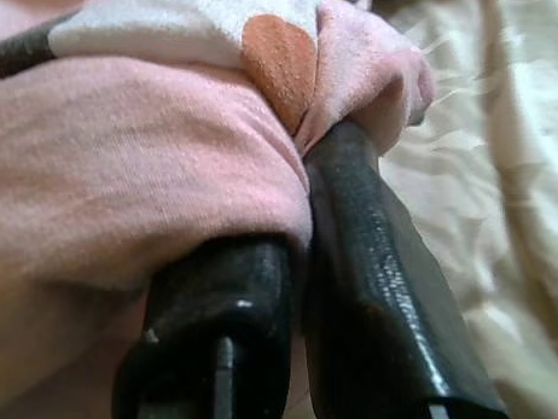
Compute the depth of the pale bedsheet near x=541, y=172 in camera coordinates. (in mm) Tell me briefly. About 214 millimetres.
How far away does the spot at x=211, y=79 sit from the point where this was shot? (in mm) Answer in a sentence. That's 69 millimetres.
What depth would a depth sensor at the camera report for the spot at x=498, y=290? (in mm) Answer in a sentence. The spot at x=498, y=290 sits about 192 millimetres away.
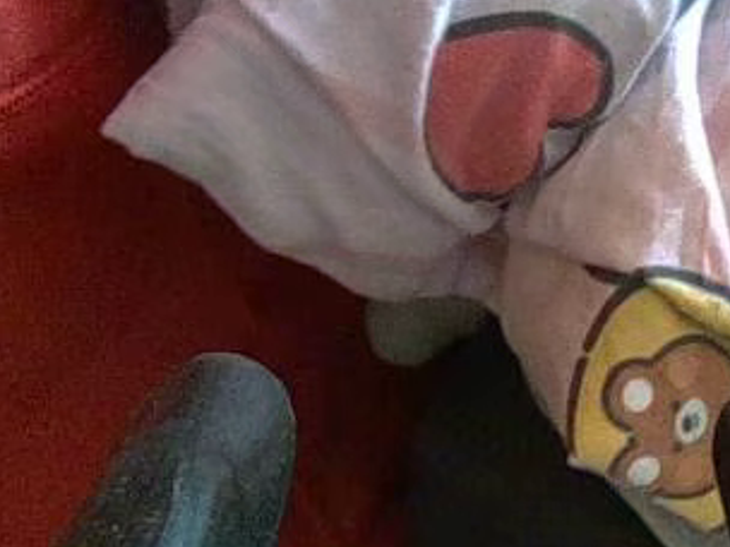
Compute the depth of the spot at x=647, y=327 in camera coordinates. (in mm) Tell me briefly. About 275 millimetres.
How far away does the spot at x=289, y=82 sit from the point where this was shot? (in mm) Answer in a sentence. That's 264 millimetres.
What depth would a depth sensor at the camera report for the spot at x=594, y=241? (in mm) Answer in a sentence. The spot at x=594, y=241 sits about 286 millimetres away.
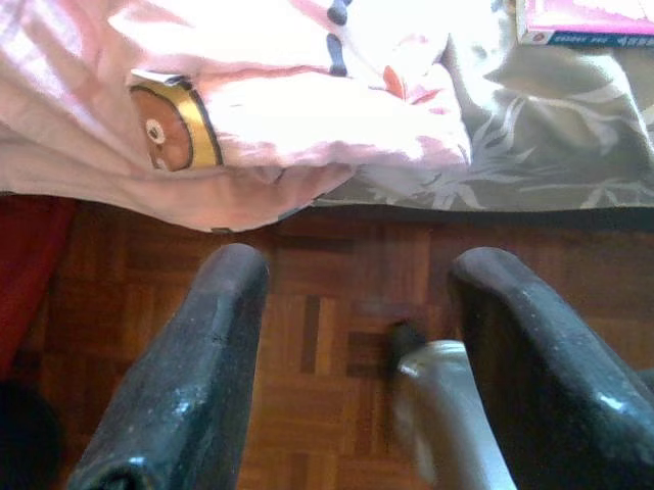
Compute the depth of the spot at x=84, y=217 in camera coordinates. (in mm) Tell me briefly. About 725 millimetres.
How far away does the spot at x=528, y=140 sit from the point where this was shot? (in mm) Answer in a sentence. That's 312 millimetres.
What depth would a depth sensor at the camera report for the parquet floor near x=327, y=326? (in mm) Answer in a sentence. The parquet floor near x=327, y=326 sits about 708 millimetres away.
